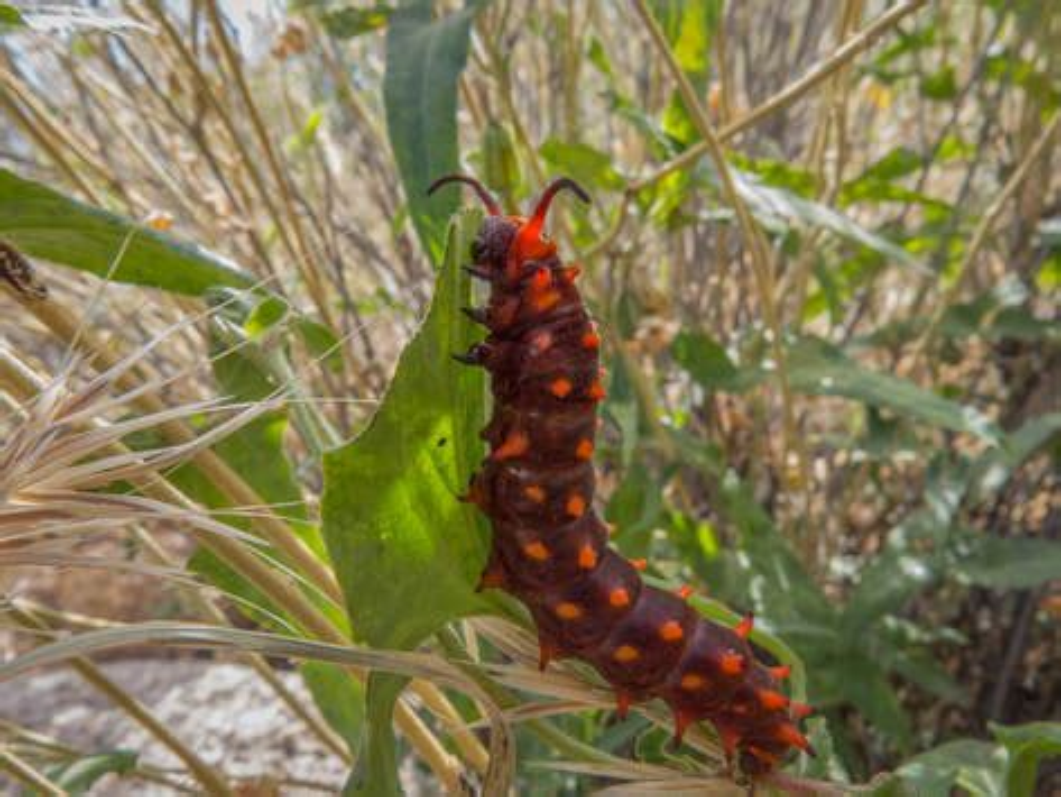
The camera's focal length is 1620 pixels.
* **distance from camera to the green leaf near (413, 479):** 0.119 m
